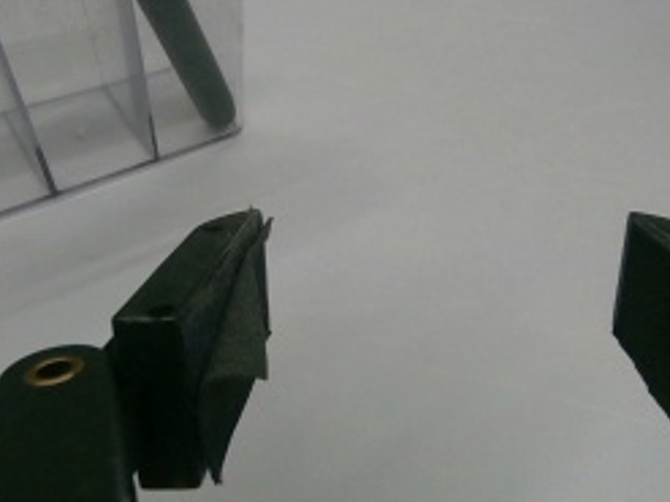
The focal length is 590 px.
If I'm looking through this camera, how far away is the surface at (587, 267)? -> 24.4 cm
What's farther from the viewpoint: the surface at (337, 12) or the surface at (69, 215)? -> the surface at (337, 12)
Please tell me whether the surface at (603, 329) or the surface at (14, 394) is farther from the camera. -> the surface at (603, 329)
